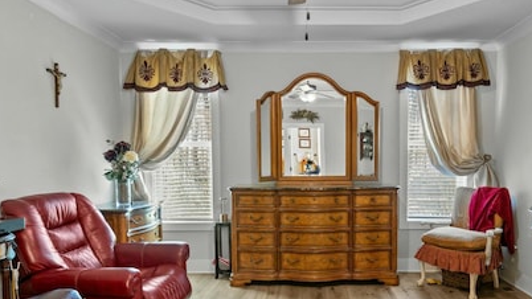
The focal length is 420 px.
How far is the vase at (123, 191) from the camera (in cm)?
404.3
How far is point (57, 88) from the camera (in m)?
3.55
